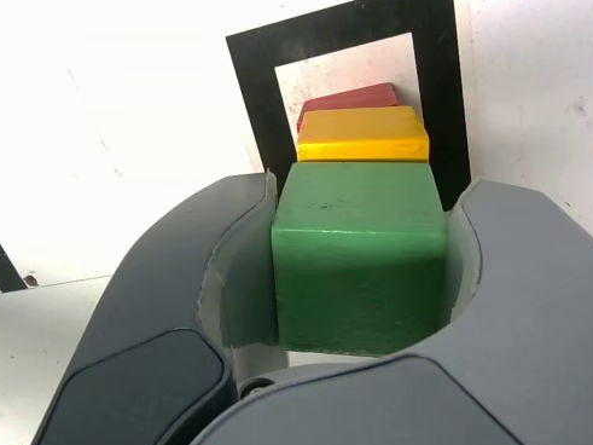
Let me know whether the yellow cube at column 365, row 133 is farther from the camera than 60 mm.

yes

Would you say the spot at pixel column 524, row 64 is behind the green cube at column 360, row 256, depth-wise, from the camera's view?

yes

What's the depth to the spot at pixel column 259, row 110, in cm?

22.3 cm

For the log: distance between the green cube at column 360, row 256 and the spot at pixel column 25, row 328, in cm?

28.3 cm

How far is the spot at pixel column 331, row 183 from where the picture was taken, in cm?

12.5 cm

